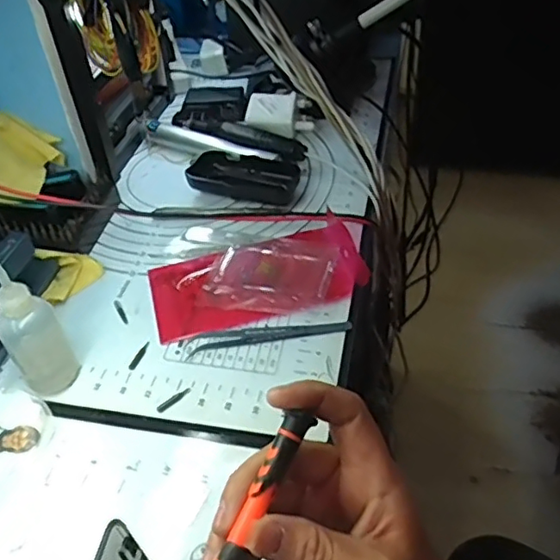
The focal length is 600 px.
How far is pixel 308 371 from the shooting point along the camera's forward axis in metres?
0.431

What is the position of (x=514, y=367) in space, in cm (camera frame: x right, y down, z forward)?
(52.7, 19.6, 133.7)

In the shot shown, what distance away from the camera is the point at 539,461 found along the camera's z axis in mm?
1160

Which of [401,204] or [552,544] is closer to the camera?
[401,204]

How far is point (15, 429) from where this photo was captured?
404 millimetres

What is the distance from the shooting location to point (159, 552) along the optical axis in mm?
341

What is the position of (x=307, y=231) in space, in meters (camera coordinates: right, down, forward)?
(0.024, -0.043, 0.524)

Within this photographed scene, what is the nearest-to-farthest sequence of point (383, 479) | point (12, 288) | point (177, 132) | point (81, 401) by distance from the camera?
1. point (383, 479)
2. point (12, 288)
3. point (81, 401)
4. point (177, 132)

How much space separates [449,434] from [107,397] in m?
0.939

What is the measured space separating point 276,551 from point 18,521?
0.613 ft

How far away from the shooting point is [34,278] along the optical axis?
1.649 ft

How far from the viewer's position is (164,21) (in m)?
0.795

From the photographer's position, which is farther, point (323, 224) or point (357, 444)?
point (323, 224)

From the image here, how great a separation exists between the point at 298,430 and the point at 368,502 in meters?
0.052

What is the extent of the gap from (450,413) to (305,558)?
3.446ft

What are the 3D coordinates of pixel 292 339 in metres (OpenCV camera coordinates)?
(0.010, 0.045, 0.453)

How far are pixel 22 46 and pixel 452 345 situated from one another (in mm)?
1117

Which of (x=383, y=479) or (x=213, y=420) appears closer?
(x=383, y=479)

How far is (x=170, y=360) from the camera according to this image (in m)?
0.446

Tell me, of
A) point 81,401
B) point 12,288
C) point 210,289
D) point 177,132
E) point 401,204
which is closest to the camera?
point 12,288

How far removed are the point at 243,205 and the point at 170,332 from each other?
0.159 m

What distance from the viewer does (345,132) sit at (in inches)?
22.39

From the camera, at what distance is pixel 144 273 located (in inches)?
20.25
